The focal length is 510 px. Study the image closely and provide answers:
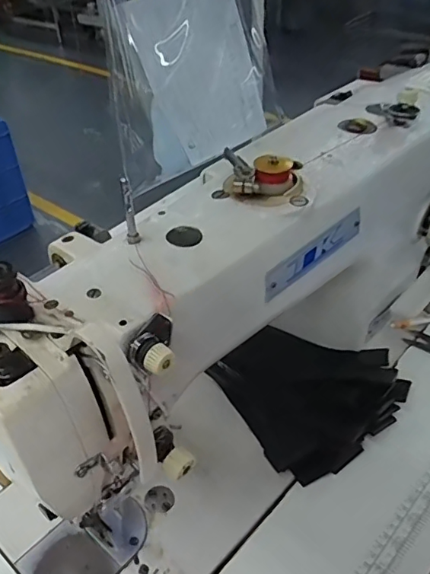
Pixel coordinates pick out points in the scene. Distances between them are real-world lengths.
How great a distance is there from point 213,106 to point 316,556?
580 millimetres

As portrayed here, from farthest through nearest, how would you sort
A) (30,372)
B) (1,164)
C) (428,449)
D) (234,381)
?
(1,164) > (234,381) > (428,449) > (30,372)

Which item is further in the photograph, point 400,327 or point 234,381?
point 400,327

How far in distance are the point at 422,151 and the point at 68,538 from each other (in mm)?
422

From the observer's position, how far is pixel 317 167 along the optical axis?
37.0cm

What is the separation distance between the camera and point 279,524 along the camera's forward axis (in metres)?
0.39

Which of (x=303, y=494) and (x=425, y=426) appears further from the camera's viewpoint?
(x=425, y=426)

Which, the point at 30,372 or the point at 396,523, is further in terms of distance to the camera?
the point at 396,523

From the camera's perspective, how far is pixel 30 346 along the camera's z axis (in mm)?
230

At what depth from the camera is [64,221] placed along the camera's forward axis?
2243 millimetres

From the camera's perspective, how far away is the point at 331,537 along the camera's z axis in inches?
15.02

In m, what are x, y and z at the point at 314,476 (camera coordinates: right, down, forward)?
(0.083, 0.159, 0.416)

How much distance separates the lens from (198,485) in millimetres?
409

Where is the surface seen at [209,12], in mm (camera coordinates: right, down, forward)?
(-10, -351, 706)

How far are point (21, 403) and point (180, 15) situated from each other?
60.0 centimetres

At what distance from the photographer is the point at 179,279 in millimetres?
276

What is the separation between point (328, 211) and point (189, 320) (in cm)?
13.8

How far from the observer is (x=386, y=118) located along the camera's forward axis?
418 millimetres

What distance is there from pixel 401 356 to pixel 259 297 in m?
0.27

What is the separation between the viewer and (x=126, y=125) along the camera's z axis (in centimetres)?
65.2

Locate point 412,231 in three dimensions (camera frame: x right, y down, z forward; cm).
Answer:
(17.9, -4.9, 49.2)

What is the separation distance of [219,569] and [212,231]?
9.74 inches

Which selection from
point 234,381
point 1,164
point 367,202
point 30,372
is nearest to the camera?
point 30,372
